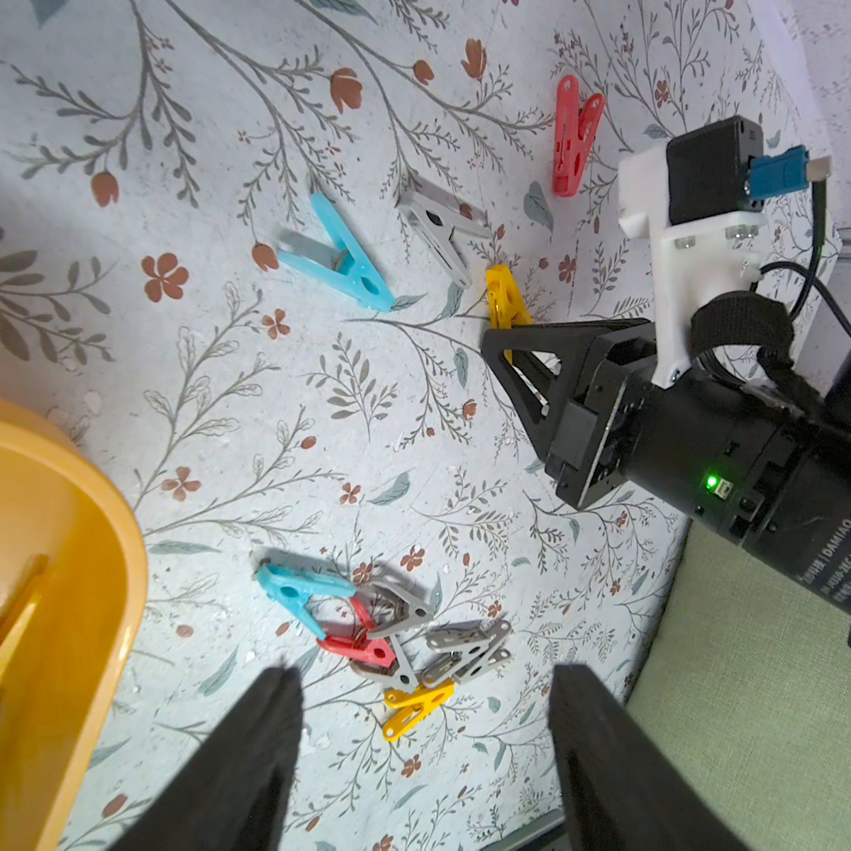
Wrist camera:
Say whether I should move up or down, in my camera's view, to point at the yellow clothespin at (504, 296).
up
how far is the yellow-orange storage box at (121, 530) away from the gripper tips
Report lengths in millimeters. A rough figure will do. Number only.
100
tcp to the yellow clothespin at (504, 296) along the approach axis, how far
Report lengths in millimeters. A rough figure will do. Number only.
221
Lateral offset direction of the yellow clothespin at (504, 296) relative to the TCP: left or right?
right
